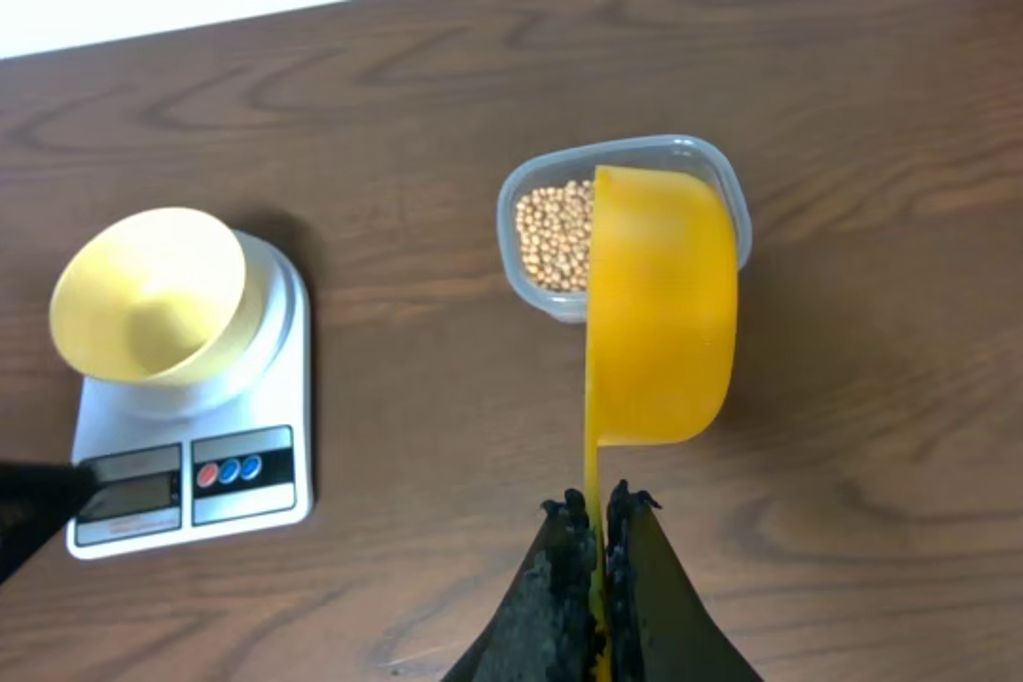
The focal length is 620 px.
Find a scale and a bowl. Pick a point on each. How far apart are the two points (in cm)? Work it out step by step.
Scale: at (192, 451), depth ≈ 40.0 cm
Bowl: at (664, 152), depth ≈ 42.4 cm
Gap in the image plane ≈ 37.2 cm
Depth gap = 42.4 − 40.0 = 2.4 cm
Distance = √(gap in the image plane² + depth gap²) = √(37.2² + 2.4²) = 37.3 cm
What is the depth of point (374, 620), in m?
0.377
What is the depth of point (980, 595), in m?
0.372
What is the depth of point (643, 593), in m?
0.067
